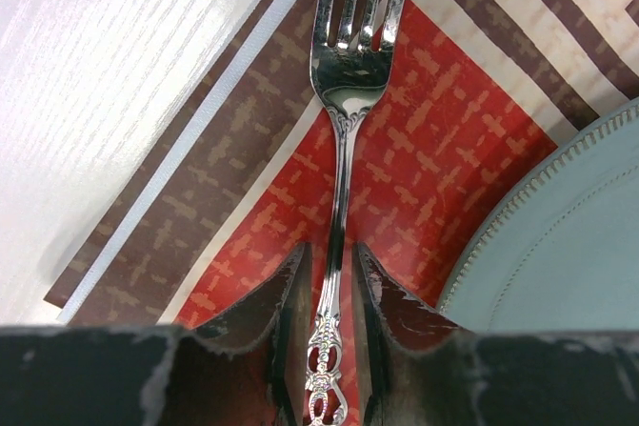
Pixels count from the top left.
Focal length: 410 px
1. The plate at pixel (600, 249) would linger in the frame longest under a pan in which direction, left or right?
Right.
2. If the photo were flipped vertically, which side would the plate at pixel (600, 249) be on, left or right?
Right.
